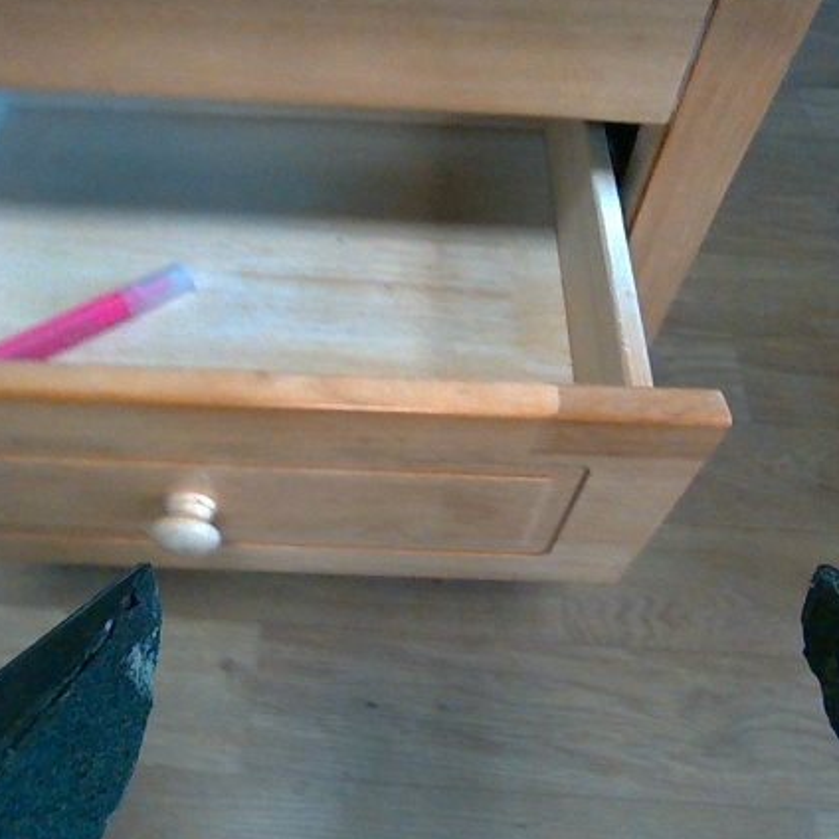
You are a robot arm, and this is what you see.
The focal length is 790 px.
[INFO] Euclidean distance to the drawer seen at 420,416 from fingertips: 14.5 cm
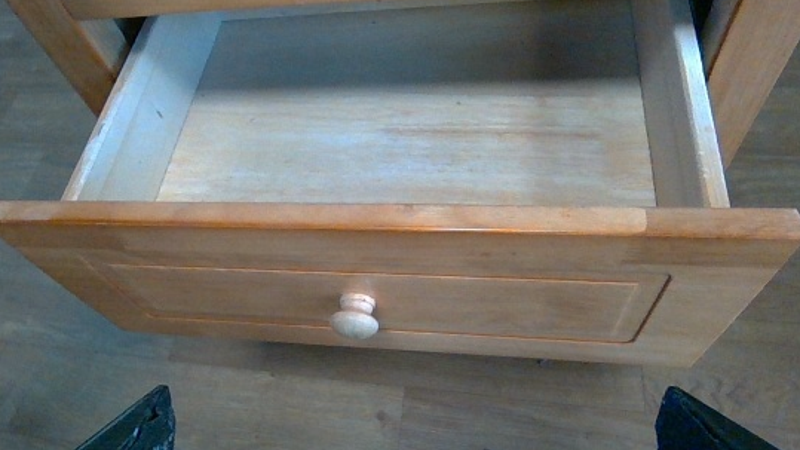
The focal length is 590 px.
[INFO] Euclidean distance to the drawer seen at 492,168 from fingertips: 30.4 cm
